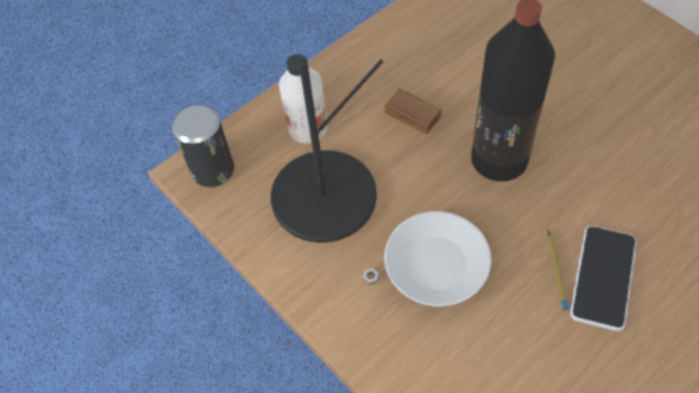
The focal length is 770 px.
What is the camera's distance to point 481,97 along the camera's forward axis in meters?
1.038

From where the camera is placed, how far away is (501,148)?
3.541 ft

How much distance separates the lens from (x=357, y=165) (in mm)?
1162

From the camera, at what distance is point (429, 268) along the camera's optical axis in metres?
1.076

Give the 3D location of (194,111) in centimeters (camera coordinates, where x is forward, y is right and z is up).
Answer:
(109.5, -21.8, 11.9)

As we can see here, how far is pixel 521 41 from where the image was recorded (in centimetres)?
92.9

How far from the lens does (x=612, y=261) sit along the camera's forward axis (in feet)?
3.479

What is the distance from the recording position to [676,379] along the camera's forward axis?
3.202ft

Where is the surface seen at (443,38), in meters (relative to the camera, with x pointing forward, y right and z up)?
(1.308, 0.160, 0.268)

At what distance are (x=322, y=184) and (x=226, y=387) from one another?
733 millimetres

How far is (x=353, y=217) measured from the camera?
1.115 m

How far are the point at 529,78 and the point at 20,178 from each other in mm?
1480

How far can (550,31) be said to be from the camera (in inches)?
51.31

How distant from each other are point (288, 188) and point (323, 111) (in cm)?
13.0

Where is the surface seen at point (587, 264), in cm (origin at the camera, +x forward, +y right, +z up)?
(106.0, 33.0, -9.4)

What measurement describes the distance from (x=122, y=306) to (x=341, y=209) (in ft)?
2.828

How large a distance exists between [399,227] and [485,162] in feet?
0.534
